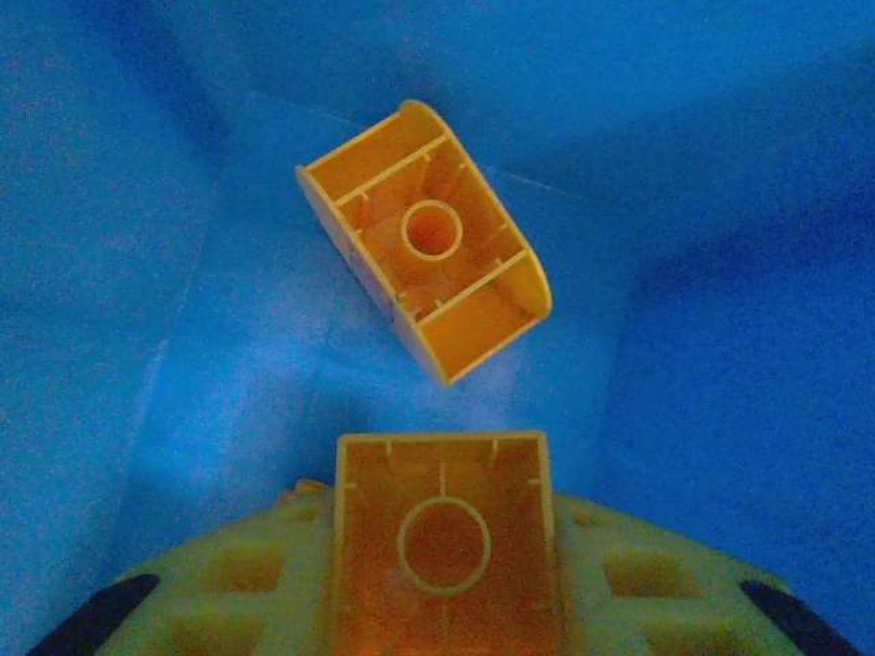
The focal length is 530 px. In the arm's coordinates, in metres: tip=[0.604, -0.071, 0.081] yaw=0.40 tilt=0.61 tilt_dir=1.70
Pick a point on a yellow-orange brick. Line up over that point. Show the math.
Yellow-orange brick: at (443, 541)
Going straight down, the gripper lands at: (444, 522)
Gap right in the picture ≈ -0.002 m
Gap up in the picture ≈ 0.001 m
Picture right, in the arm's axes = (cos(yaw), sin(yaw)) = (cos(0.40), sin(0.40)) = (0.921, 0.389)
Picture up, in the arm's axes = (-sin(yaw), cos(yaw)) = (-0.389, 0.921)
Move = gap right × picture right + gap up × picture up = -0.002 × (0.921, 0.389) + 0.001 × (-0.389, 0.921) = (-0.002, 0.000) m
New position = tip + move = (0.604, -0.071) + (-0.002, 0.000) = (0.602, -0.071) m
Length of the move = √((-0.002)² + 0.000²) = 0.002 m
Lined up to begin with (within 0.02 m)? 0.002 < 0.02, so yes
